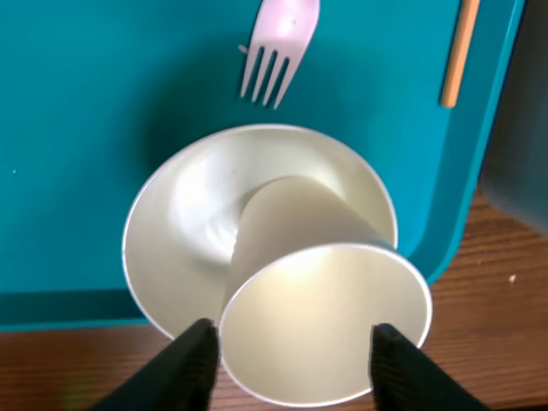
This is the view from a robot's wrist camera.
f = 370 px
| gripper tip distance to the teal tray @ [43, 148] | 153 mm |
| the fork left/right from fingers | 6 mm left |
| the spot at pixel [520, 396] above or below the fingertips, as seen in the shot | below |
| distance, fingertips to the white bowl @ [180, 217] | 100 mm |
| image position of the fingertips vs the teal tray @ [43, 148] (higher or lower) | lower |
